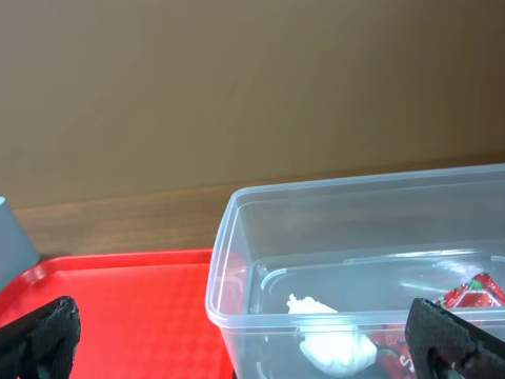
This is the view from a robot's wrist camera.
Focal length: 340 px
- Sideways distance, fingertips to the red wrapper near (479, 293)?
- 8.0 inches right
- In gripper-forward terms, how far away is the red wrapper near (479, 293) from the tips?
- 6.2 inches
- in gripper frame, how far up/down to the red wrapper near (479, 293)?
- 5.2 inches down
